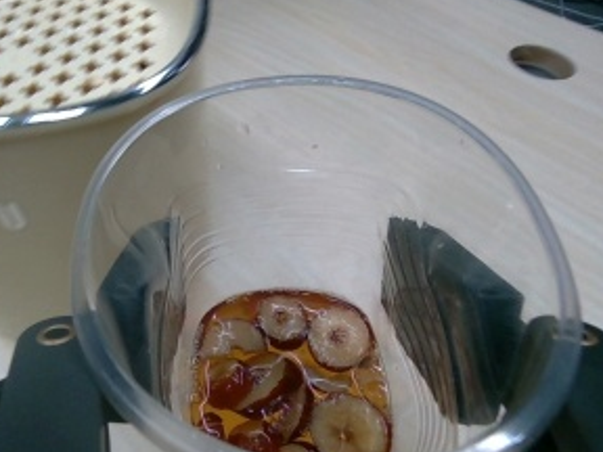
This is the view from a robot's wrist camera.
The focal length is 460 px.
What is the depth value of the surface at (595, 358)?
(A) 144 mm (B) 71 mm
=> B
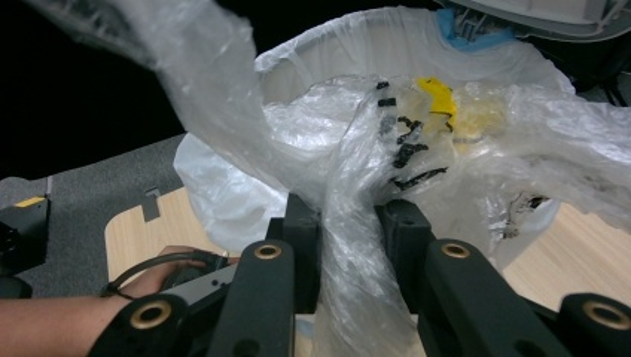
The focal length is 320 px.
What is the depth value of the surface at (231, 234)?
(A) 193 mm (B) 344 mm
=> A
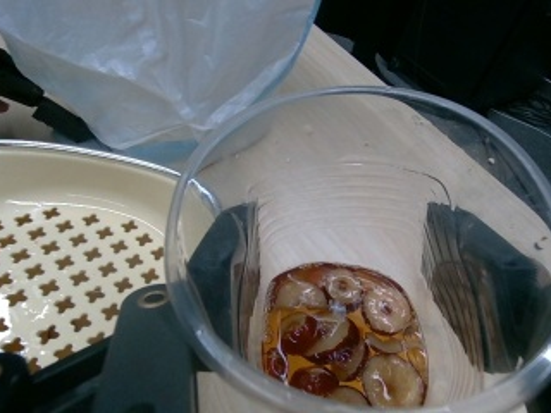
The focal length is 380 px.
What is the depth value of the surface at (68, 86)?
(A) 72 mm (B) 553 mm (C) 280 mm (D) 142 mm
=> C
